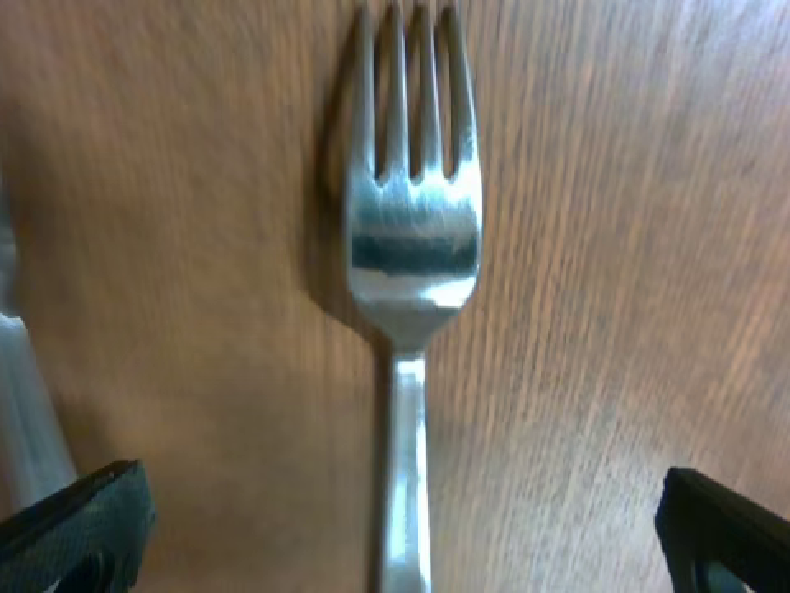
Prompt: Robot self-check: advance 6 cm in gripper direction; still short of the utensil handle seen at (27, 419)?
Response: no

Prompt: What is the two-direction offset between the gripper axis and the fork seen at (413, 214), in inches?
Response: 0.1 in right / 1.6 in up

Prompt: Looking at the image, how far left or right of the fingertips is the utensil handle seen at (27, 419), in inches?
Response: 3.7 in left

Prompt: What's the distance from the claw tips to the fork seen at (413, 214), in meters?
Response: 0.053 m

